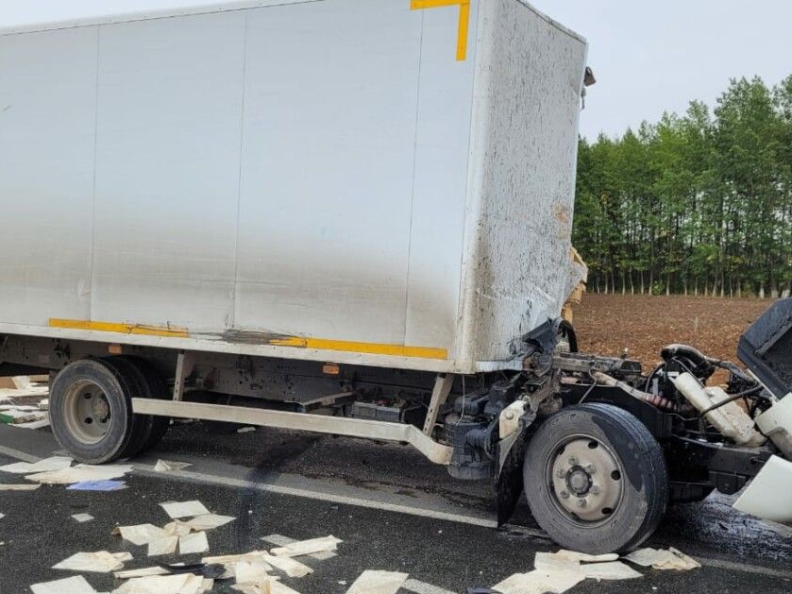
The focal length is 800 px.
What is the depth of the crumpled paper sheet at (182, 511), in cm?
593.8
